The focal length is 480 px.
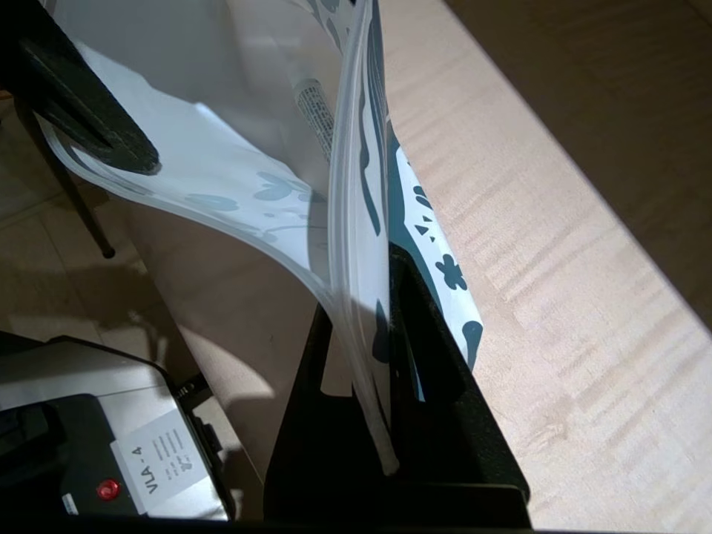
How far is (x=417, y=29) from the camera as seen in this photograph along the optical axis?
0.881 feet

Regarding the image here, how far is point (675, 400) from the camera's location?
0.727 ft

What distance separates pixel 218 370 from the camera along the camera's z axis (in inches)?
8.11

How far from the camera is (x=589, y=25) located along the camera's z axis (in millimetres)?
290

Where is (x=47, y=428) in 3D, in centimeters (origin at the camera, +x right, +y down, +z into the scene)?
(-42.7, 22.3, 63.2)

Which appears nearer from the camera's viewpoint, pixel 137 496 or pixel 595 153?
pixel 595 153

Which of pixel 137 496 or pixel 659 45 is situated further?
pixel 137 496

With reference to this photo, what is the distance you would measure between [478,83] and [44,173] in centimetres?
101.5

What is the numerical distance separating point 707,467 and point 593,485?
0.055 m

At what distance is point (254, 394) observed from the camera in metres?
0.199

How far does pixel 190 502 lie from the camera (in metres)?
0.605

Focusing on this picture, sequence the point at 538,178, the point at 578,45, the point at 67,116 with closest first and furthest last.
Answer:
the point at 67,116
the point at 538,178
the point at 578,45

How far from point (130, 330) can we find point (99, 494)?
1.174ft

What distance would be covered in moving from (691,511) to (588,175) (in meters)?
0.159

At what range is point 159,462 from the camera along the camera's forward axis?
612mm

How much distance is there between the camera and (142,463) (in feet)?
1.999

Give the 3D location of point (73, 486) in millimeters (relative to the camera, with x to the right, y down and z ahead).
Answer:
(-369, 287, 597)

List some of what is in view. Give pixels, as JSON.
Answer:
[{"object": "film", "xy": [363, 222]}]
